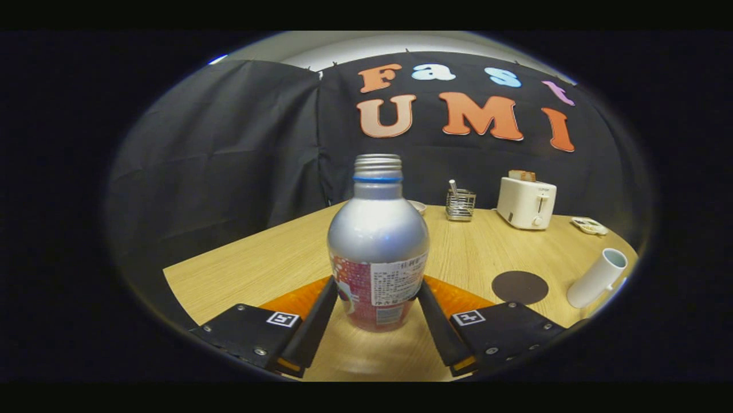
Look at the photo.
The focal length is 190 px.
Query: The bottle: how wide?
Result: 6.5 cm
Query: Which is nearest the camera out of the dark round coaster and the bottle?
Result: the bottle
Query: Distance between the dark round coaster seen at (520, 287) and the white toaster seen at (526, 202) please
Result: 31.5 cm
